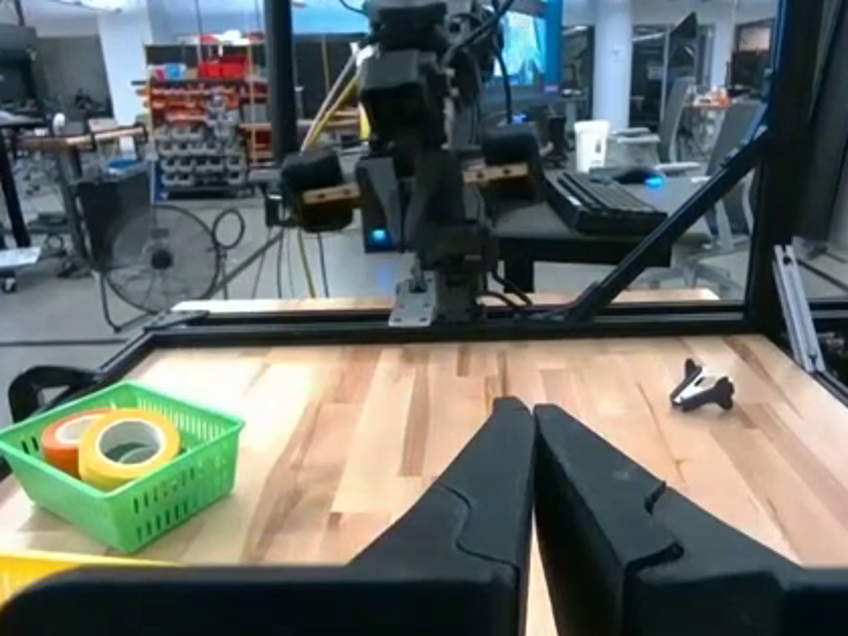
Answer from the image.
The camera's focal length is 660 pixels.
Operator: If I poke the tape roll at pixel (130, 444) on its right side, will it slide toward the centre of the photo?
Robot: No.
Operator: To close up the packing gap between the gripper and the tape roll, which direction should the tape roll be pushed, as seen from the camera, left or right?
Robot: Right.
